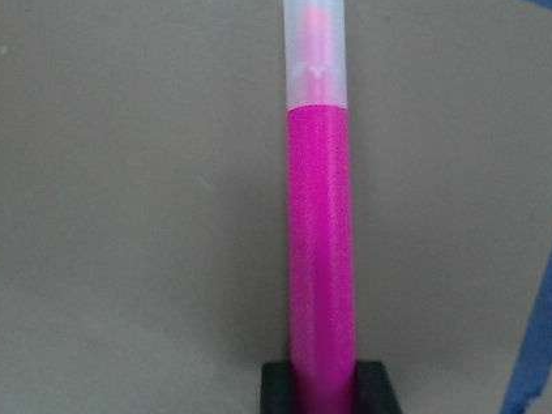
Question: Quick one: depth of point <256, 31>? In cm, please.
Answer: 16.3 centimetres.

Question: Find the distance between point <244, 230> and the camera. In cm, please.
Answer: 16.2 centimetres.

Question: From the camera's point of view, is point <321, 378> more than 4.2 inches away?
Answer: Yes.

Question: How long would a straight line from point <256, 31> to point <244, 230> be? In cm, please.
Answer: 5.4 centimetres.

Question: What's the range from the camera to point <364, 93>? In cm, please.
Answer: 16.4 centimetres.

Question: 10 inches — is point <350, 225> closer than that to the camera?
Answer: Yes.

